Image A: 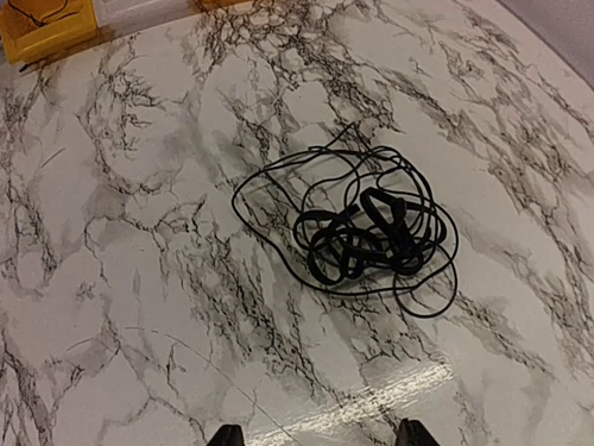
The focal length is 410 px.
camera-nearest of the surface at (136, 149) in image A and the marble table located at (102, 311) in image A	The marble table located at (102, 311) in image A
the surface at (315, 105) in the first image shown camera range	0.356 meters
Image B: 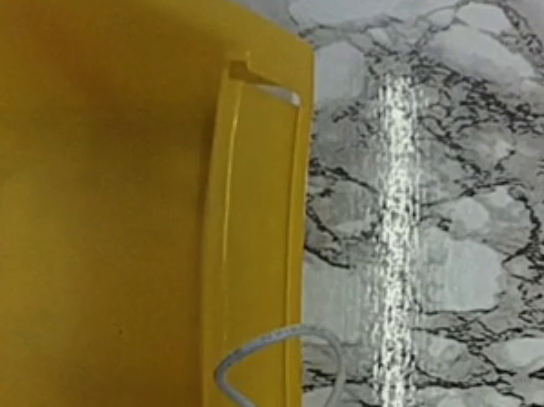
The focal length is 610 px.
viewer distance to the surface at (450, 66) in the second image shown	0.179 meters
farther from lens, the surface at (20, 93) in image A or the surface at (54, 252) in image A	The surface at (20, 93) in image A
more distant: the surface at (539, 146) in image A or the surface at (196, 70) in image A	The surface at (196, 70) in image A
